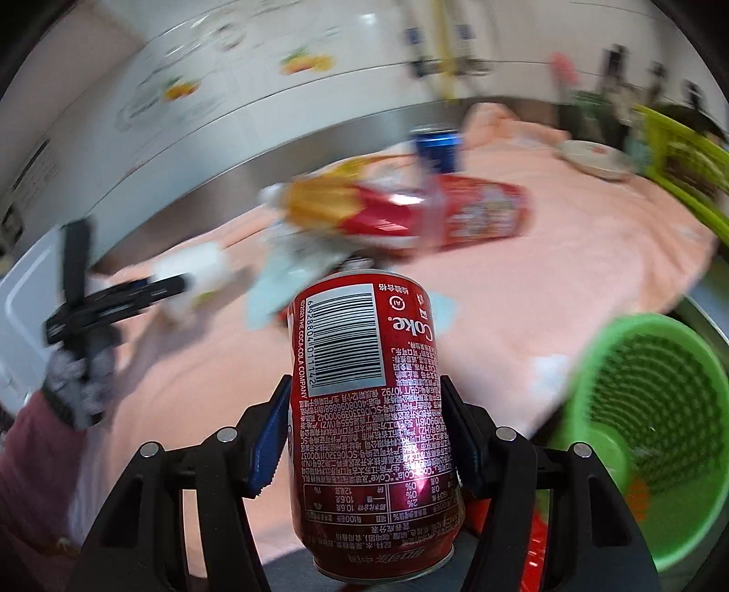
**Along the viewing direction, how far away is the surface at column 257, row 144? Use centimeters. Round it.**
The range from the camera to the surface at column 257, row 144 is 44 centimeters.

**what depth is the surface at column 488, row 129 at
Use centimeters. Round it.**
In this image, the depth of the surface at column 488, row 129 is roughly 52 centimeters.

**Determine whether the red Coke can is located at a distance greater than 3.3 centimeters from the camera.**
yep

